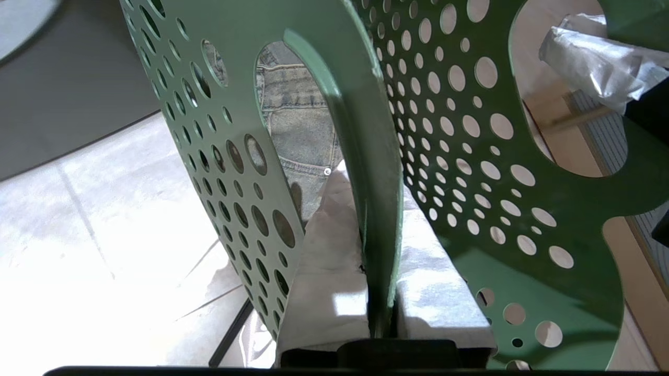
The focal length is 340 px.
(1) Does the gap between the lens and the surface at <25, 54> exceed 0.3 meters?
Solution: yep
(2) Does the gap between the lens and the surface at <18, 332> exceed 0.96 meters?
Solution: nope
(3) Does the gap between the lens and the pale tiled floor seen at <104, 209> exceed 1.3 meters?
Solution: nope
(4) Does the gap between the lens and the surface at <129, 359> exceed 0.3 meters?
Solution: yep
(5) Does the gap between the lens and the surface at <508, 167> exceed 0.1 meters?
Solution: yep
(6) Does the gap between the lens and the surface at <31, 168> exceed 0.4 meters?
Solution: yep
